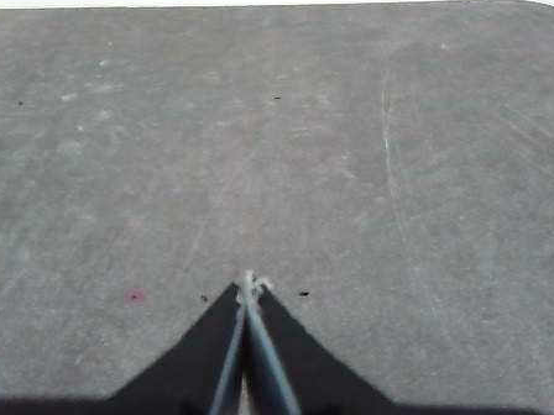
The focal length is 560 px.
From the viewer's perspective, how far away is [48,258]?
1.040ft

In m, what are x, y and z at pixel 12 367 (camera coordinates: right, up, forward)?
(-0.122, -0.074, 0.257)

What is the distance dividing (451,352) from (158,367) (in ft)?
0.70

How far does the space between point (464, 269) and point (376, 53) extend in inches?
12.94

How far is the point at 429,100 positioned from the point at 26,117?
1.132ft

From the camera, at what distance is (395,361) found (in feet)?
0.87

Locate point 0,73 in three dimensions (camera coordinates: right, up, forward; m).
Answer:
(-0.268, 0.130, 0.528)

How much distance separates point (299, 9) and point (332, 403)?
687mm

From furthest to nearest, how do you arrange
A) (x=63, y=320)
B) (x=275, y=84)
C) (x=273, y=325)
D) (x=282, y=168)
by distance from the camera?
(x=275, y=84) > (x=282, y=168) > (x=63, y=320) > (x=273, y=325)

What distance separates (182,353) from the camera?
9.3 cm

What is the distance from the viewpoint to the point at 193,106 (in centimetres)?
47.9

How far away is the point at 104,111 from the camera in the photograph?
0.47 meters

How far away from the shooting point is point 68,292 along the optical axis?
0.30 m

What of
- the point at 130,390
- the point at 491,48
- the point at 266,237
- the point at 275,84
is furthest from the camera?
the point at 491,48

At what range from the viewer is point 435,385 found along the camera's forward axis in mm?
256

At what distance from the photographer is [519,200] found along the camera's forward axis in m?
0.37

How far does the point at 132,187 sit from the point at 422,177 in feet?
0.66

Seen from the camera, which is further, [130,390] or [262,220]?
[262,220]

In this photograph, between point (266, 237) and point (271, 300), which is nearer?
point (271, 300)

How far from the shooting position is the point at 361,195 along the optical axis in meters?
0.37

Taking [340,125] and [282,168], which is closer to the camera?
[282,168]

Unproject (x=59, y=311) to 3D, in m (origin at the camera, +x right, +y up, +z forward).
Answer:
(-0.112, -0.054, 0.285)

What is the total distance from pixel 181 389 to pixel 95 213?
0.29m
